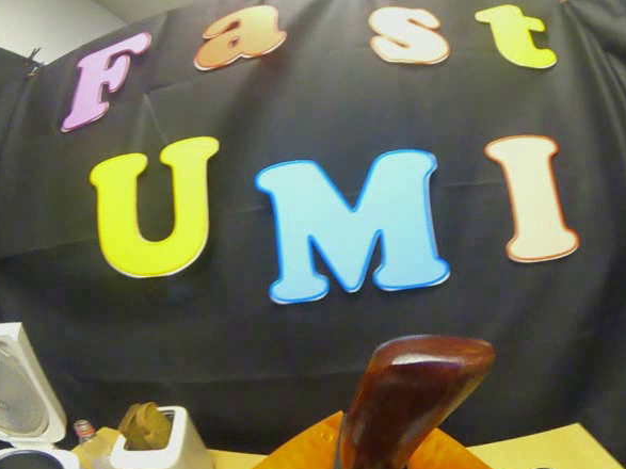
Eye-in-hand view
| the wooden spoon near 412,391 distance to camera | 65 millimeters |
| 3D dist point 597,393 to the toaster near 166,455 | 895 millimeters |
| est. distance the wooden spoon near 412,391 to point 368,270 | 595 millimeters |
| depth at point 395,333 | 633 millimeters |
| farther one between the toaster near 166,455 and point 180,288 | point 180,288 |
